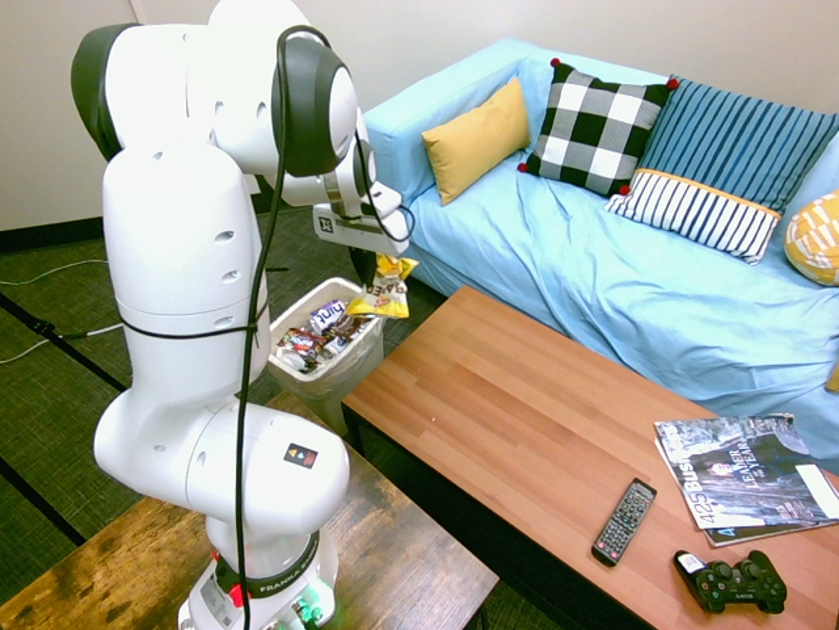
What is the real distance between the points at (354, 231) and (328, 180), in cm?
18.3
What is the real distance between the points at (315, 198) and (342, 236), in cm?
17.7
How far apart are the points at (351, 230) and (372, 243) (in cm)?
4.9
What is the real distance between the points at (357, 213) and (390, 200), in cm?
6.3
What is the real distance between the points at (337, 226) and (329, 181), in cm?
19.5
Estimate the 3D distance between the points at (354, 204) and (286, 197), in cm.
13.5
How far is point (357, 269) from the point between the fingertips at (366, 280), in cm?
3.4
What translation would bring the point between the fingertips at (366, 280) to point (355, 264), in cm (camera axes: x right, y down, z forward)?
-1.8, -2.9, -3.0
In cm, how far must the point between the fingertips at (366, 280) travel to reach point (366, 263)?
4.9
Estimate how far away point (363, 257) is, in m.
1.006
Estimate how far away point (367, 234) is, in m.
0.952
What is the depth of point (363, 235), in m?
0.959
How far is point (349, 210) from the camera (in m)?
0.915
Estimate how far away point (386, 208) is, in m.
0.923
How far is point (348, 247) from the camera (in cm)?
101.3
